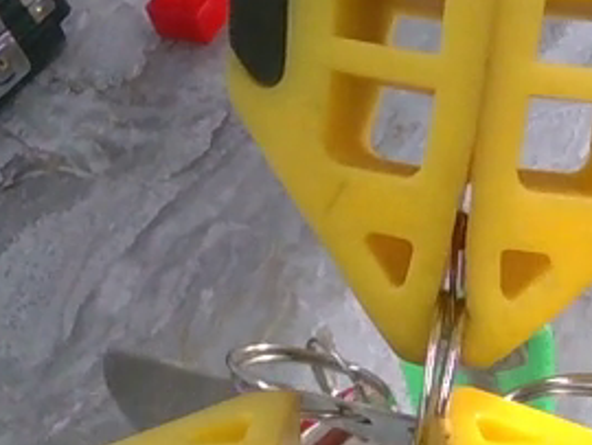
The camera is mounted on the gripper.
Operator: Let me know whether the spot at [354, 147] is farther from the camera than 6.9 centimeters. Answer yes or no.
Robot: Yes
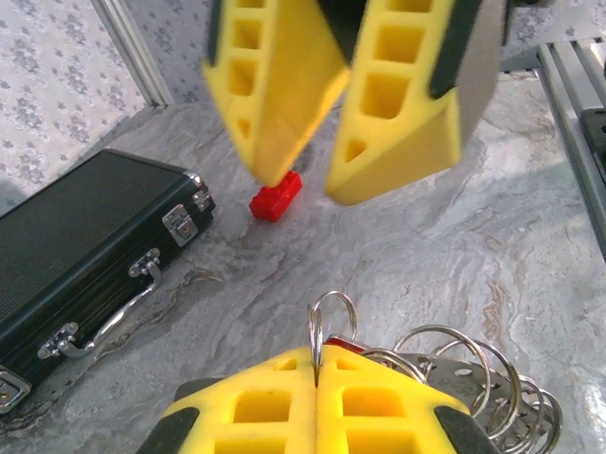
Operator: Let me know whether the spot at [451, 75] is farther from the camera than 10 centimeters. Answer yes or no.
Robot: No
